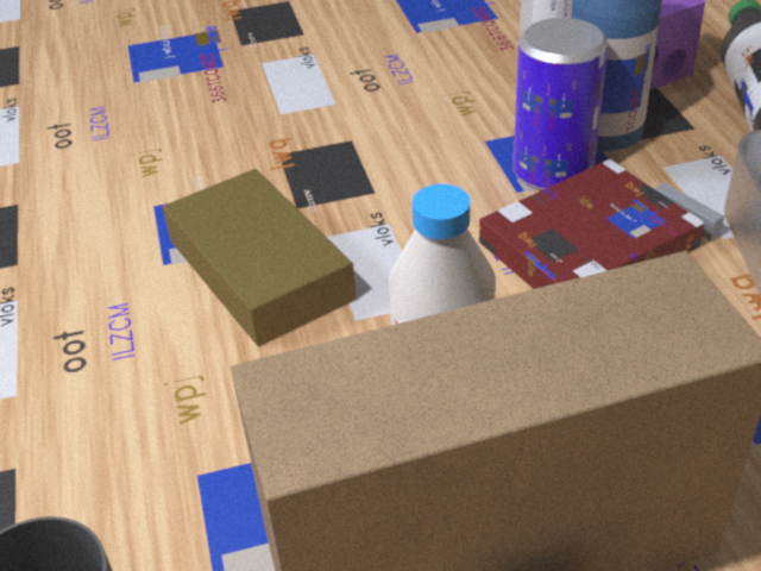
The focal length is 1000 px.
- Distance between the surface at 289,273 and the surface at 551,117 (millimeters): 234 mm
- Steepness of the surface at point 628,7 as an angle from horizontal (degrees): 58°
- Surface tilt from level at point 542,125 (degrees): 90°
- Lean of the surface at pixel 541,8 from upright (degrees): 0°
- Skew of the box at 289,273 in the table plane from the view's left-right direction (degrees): 56°
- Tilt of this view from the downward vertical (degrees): 48°
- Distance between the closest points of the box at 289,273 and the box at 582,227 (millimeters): 109 mm
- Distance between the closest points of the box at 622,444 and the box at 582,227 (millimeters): 119 mm
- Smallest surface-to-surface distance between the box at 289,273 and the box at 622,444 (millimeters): 164 mm
